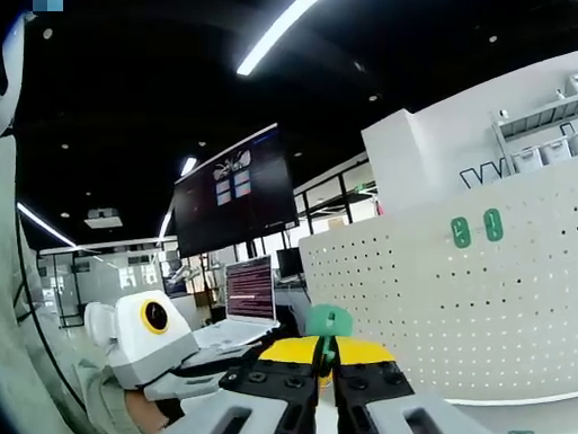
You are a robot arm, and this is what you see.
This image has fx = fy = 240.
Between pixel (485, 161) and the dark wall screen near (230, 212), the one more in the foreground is the dark wall screen near (230, 212).
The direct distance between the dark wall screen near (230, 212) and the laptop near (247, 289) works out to 1.0 feet.
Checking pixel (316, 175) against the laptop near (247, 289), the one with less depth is the laptop near (247, 289).
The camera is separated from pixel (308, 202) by 16.7 feet.
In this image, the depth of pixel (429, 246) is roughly 1.0 feet.
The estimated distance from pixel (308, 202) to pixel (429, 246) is 15.7 feet.
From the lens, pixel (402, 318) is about 1.1 feet away.
